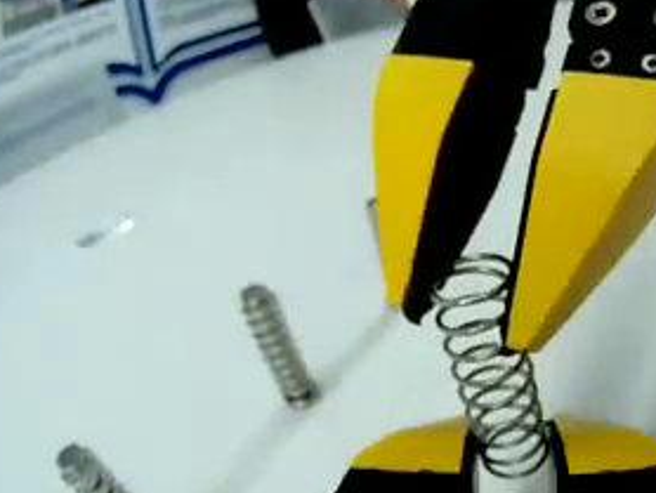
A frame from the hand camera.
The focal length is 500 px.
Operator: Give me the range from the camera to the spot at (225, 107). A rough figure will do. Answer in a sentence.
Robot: It's 844 millimeters away.
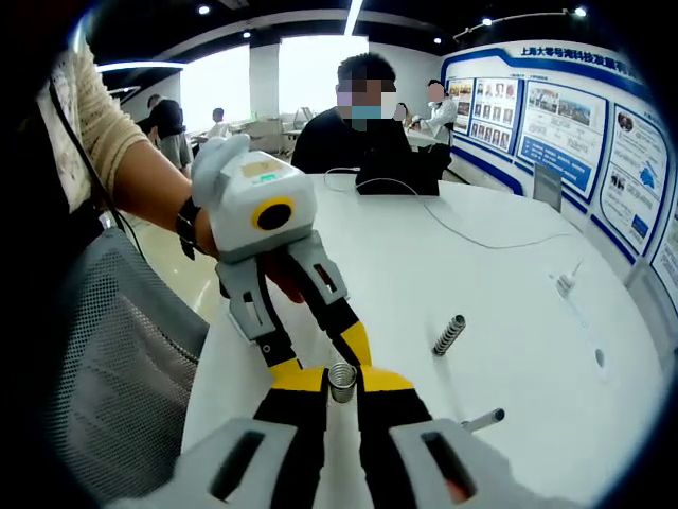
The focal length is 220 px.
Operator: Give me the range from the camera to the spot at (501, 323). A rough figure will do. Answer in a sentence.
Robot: It's 237 millimeters away.
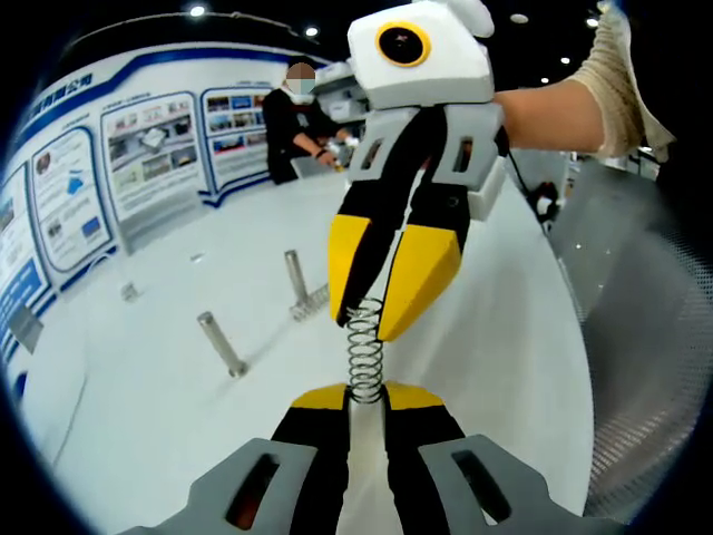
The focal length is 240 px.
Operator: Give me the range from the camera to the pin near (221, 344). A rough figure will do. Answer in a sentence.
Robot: It's 140 millimeters away.
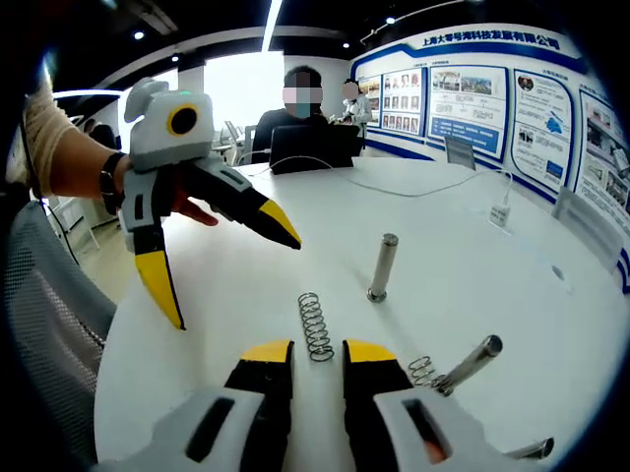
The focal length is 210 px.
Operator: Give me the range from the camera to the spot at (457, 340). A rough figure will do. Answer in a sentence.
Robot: It's 122 millimeters away.
